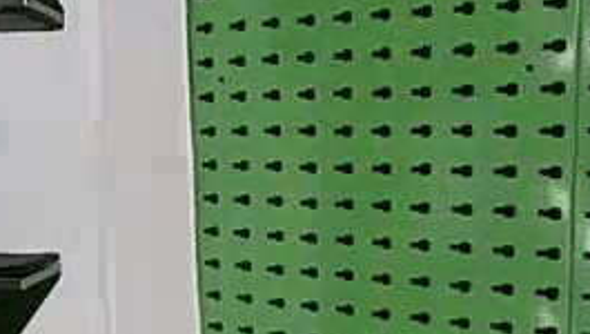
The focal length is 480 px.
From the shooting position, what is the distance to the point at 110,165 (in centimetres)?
51.5

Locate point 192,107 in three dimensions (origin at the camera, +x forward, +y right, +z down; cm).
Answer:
(69.1, -15.0, -8.6)

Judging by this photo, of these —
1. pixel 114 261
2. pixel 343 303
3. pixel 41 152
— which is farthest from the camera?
pixel 343 303

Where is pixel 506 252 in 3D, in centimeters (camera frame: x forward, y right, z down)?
(62.2, 26.4, 10.7)

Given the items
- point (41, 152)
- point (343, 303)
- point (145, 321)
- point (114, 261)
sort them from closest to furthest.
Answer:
point (41, 152)
point (114, 261)
point (145, 321)
point (343, 303)

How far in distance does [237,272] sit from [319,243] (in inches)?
5.26

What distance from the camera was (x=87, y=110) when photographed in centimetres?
47.8

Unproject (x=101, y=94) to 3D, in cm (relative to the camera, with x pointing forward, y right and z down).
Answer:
(49.7, -20.6, -7.7)

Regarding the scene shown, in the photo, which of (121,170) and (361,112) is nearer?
(121,170)

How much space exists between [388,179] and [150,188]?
0.30 meters

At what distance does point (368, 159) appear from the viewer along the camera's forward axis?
0.64 metres

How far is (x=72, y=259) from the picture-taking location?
1.523ft

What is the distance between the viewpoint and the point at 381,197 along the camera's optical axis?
63.9cm

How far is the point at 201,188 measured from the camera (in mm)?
705

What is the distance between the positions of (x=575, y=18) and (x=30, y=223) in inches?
23.51

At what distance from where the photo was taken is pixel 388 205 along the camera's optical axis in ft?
2.15

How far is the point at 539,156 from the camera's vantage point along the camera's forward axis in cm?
57.8

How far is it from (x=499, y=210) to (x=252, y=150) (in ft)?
1.08

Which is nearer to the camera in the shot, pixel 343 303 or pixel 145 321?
pixel 145 321

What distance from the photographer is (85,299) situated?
483 millimetres

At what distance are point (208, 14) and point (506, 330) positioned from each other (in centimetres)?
57.3

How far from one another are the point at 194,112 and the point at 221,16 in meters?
0.14
